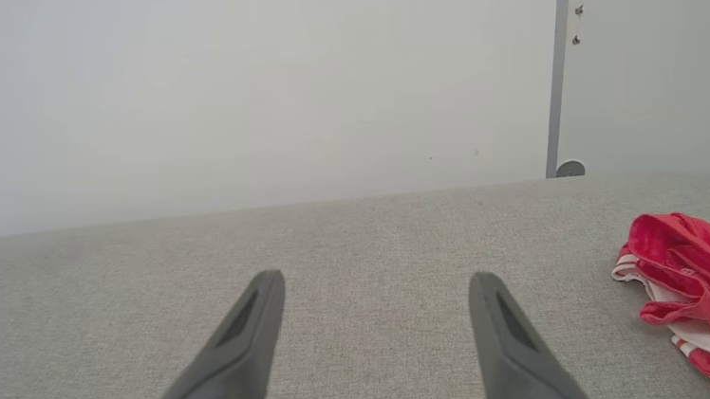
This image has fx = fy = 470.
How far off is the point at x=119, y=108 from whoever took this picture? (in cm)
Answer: 66.3
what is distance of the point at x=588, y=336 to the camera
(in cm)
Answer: 27.8
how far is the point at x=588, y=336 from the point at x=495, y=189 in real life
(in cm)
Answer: 21.2
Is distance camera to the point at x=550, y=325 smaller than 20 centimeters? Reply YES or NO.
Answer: NO.
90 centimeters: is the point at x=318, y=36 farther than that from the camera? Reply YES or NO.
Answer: NO.
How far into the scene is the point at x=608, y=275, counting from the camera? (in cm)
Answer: 32.3
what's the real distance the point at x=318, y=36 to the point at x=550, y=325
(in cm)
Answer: 46.2
